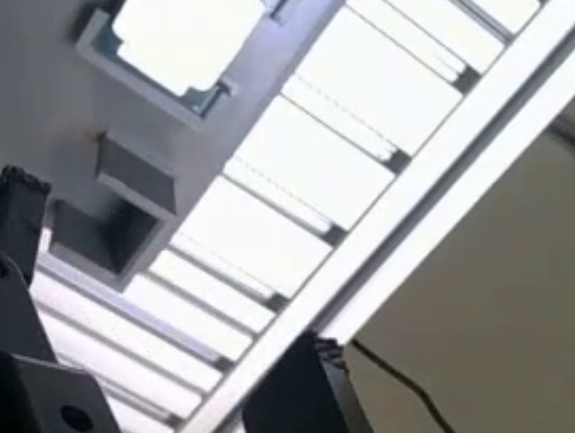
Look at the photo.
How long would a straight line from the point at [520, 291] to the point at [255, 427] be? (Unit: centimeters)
132.2
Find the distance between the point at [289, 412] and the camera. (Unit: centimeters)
14.3
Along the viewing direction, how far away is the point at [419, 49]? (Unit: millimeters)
340
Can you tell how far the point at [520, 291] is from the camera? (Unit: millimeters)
1415
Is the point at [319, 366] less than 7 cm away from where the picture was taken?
no
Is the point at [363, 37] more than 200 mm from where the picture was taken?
yes
